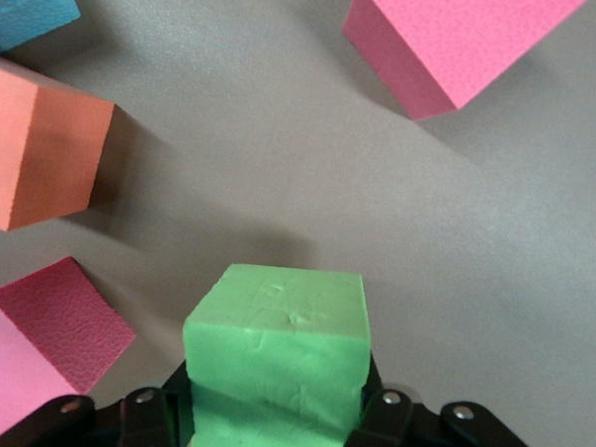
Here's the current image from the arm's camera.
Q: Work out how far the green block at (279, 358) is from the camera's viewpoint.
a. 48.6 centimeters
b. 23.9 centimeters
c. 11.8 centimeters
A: c
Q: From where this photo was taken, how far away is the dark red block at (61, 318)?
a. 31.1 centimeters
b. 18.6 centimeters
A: b
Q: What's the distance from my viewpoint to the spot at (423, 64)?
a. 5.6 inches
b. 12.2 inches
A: a
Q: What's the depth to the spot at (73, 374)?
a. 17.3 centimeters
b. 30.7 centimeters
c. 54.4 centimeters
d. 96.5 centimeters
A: a
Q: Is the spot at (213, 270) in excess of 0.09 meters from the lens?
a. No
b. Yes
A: b
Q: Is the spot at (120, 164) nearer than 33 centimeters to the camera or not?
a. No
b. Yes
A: b
